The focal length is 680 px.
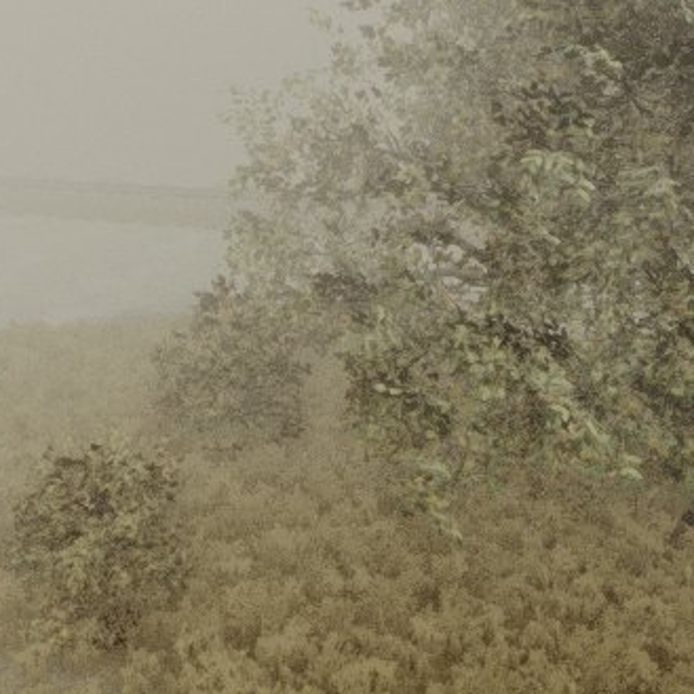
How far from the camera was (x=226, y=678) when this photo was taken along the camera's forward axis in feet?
26.2

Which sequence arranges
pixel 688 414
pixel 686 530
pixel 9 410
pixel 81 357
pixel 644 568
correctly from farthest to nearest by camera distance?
pixel 81 357, pixel 9 410, pixel 686 530, pixel 644 568, pixel 688 414

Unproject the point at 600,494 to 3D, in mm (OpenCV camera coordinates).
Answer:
(4286, 2556, 12211)

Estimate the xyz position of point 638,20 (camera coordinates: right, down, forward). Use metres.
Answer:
(2.97, -3.39, 7.39)

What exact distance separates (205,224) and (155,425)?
64.2ft

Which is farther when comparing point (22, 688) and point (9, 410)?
point (9, 410)

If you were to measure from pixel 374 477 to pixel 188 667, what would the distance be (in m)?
5.57

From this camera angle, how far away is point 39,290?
22.8 meters

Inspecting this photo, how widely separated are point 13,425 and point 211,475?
15.7ft

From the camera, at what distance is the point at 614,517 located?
12066 millimetres

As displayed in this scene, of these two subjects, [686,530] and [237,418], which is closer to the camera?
[686,530]

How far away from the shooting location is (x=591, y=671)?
896 cm

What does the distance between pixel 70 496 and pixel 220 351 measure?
5.06m

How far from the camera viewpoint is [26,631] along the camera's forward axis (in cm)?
866

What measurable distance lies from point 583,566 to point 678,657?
77.8 inches

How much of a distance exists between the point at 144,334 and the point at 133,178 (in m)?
30.0

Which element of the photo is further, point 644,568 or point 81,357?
point 81,357

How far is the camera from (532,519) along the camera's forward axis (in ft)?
38.9

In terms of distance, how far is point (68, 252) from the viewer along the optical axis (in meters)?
27.5

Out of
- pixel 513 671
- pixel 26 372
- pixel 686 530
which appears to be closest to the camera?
pixel 513 671

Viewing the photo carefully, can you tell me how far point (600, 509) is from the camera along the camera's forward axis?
12308 mm

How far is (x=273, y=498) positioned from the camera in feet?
39.1
